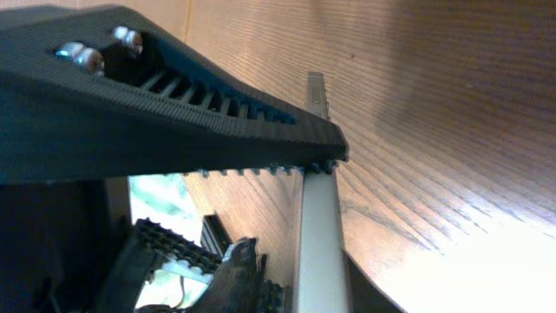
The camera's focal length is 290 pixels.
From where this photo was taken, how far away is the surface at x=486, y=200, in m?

approximately 0.151 meters

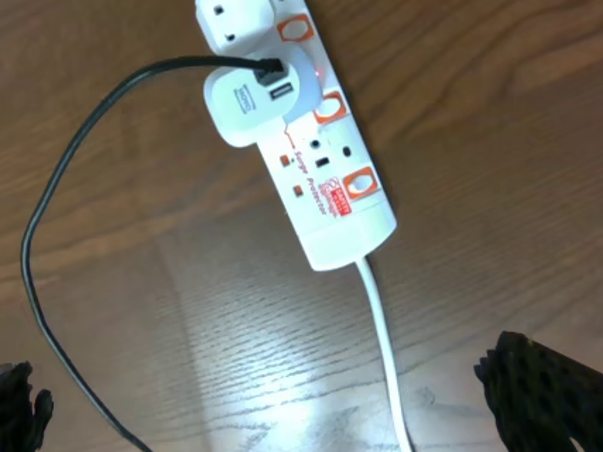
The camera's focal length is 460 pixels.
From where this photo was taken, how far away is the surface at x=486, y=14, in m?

approximately 0.319 meters

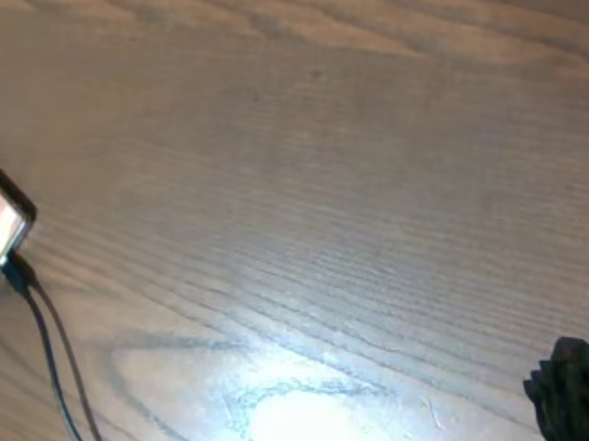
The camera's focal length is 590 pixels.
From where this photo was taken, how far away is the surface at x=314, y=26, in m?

approximately 0.340 meters

